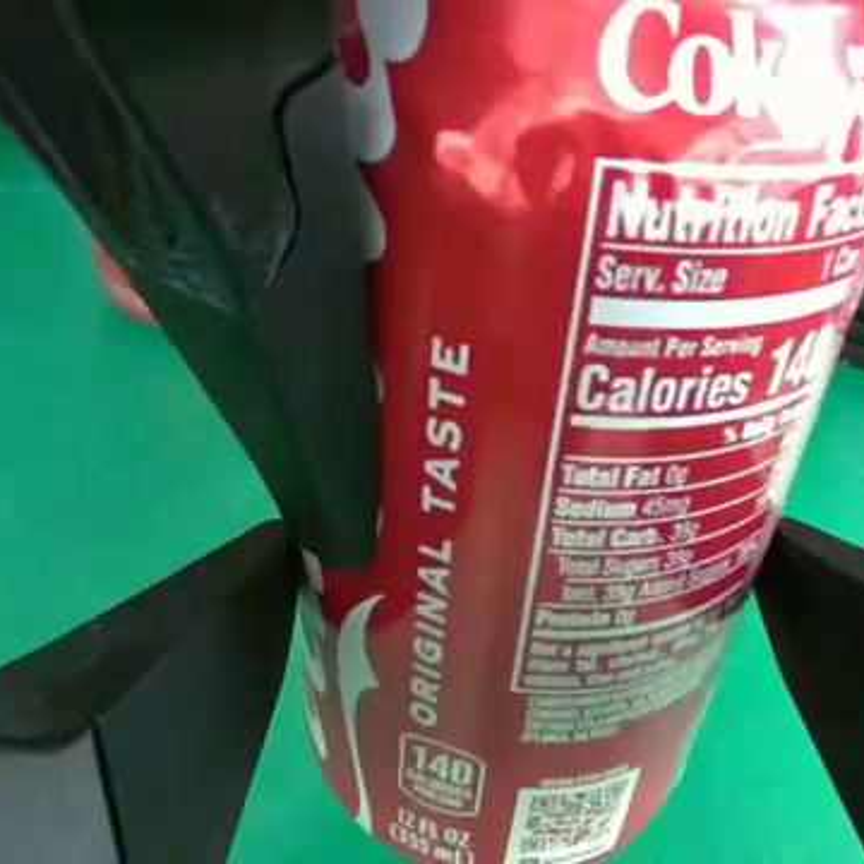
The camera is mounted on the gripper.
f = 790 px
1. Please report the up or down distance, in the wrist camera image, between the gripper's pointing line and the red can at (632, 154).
Up: 5.4 cm
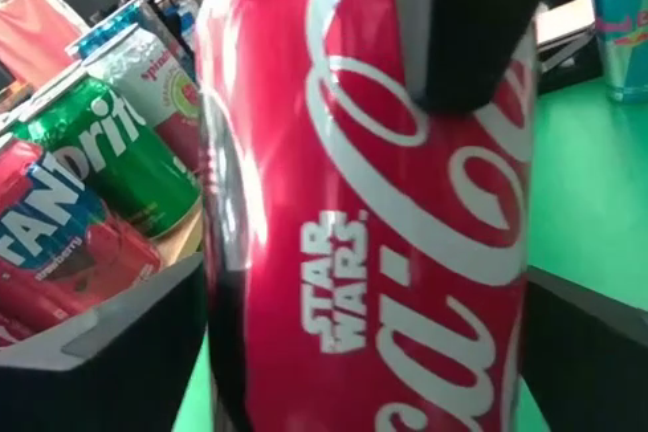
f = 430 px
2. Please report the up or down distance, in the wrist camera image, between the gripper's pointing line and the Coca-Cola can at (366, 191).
Up: 3.4 cm
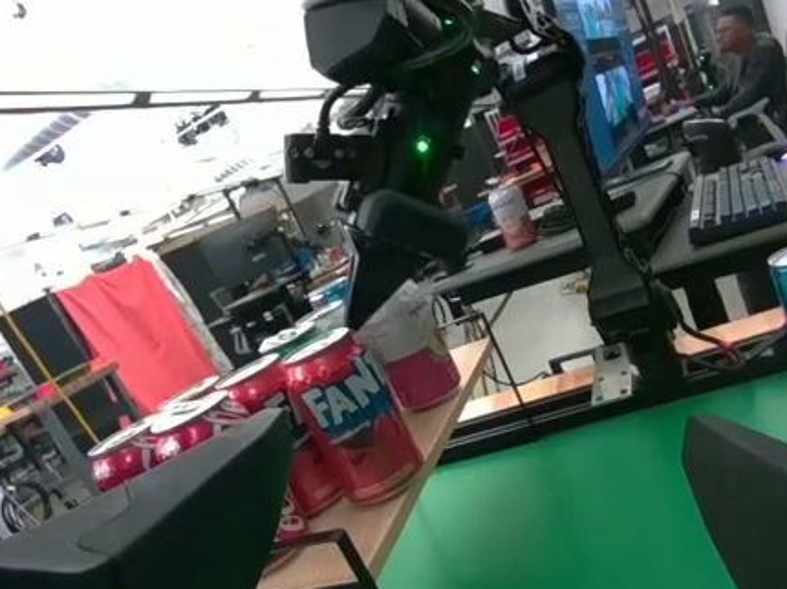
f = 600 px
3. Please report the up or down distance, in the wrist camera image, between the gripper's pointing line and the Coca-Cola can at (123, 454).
Down: 16.0 cm
